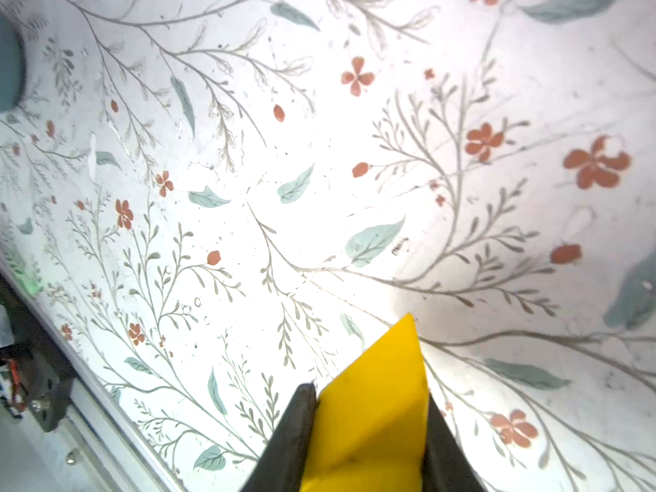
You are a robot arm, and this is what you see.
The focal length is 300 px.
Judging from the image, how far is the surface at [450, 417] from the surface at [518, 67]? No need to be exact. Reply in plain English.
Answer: The surface at [518, 67] lies at a distance from the surface at [450, 417] of about 0.13 metres.
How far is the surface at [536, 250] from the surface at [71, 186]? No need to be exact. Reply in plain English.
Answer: The 3D distance between the surface at [536, 250] and the surface at [71, 186] comes to 0.30 metres.
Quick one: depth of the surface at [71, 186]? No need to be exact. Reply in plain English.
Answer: The estimated depth of the surface at [71, 186] from the camera is 0.24 metres.
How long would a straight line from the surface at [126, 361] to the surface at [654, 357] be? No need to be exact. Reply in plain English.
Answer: Straight-line distance, the surface at [126, 361] to the surface at [654, 357]: 0.30 metres.
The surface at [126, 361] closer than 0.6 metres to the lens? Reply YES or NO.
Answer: YES
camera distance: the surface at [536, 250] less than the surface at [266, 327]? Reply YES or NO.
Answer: YES
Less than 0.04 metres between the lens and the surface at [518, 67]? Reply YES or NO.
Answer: NO
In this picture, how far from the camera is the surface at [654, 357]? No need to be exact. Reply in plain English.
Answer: The surface at [654, 357] has a depth from the camera of 0.09 metres.
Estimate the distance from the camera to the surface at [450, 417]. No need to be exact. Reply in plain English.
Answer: The surface at [450, 417] is at a depth of 0.12 metres.
